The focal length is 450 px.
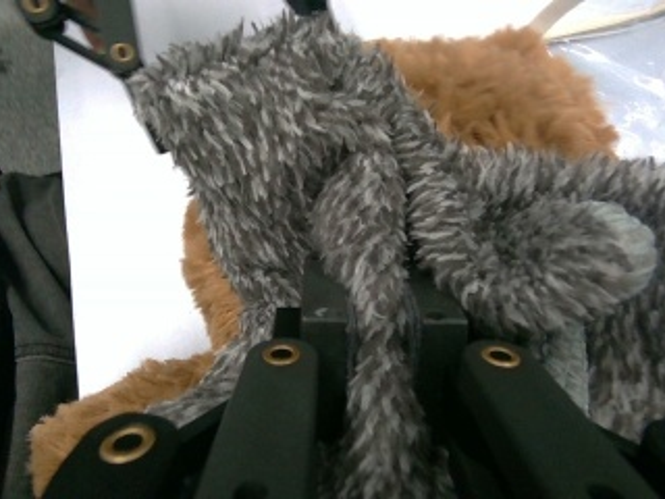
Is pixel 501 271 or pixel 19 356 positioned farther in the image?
pixel 19 356

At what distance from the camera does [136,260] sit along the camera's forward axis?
0.214 meters

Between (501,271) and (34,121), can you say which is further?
(34,121)

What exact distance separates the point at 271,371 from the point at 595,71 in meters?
0.289

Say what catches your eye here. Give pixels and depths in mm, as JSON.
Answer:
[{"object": "grey garment", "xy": [368, 208], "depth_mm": 89}]

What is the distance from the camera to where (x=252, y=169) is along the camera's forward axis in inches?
3.91

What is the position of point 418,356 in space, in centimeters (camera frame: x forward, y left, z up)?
(7.7, -1.5, -1.8)

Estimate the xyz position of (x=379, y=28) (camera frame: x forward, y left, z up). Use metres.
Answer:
(0.279, -0.029, 0.137)

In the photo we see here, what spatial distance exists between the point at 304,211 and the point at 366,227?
0.73 inches

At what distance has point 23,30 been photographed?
1154mm

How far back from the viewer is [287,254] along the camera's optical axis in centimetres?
10.3

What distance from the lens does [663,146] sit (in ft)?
0.823

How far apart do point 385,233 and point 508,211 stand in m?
0.028

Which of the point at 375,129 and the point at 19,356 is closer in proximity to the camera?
the point at 375,129

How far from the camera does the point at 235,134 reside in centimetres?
9.8

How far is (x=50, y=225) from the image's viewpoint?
34.7 centimetres

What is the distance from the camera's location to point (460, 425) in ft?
0.240
